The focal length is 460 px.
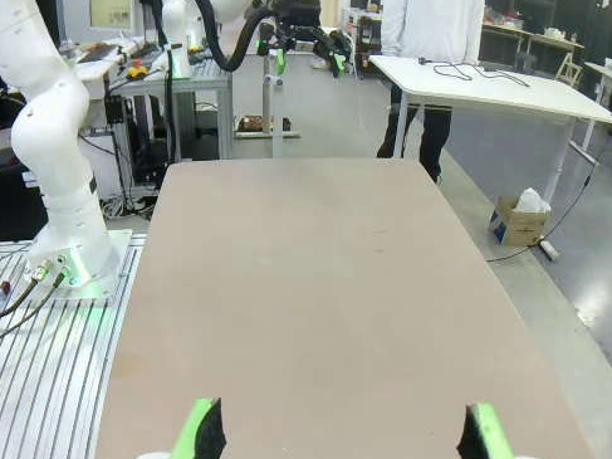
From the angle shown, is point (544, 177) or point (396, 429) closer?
point (396, 429)

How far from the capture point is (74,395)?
65.3cm

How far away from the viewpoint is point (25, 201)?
204.5 centimetres

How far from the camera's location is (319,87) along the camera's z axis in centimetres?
481.6

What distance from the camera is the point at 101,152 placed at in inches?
95.09

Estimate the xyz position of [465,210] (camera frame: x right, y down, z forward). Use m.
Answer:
(1.012, -0.132, 2.738)

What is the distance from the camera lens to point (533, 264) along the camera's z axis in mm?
2319

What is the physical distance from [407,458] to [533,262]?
2222 millimetres

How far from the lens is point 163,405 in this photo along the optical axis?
0.50m

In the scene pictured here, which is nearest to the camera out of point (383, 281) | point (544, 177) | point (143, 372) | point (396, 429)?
point (396, 429)

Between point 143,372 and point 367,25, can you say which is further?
point 367,25

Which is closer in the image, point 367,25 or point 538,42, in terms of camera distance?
point 367,25

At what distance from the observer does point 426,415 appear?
499 millimetres

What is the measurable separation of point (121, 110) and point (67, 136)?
5.688 ft

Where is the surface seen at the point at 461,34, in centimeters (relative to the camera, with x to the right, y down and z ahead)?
(77.3, -99.5, 203.5)

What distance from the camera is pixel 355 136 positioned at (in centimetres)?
366.7

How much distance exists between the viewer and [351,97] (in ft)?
14.96

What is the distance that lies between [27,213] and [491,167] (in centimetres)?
318.9

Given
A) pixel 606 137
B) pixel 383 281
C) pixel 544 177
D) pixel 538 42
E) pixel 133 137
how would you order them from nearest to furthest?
pixel 383 281
pixel 133 137
pixel 544 177
pixel 606 137
pixel 538 42

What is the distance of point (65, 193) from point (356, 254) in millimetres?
557

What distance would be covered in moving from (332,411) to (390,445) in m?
0.08

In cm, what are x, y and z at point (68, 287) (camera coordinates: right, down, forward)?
(-49.8, 11.2, 84.7)

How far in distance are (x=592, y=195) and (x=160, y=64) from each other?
3261mm
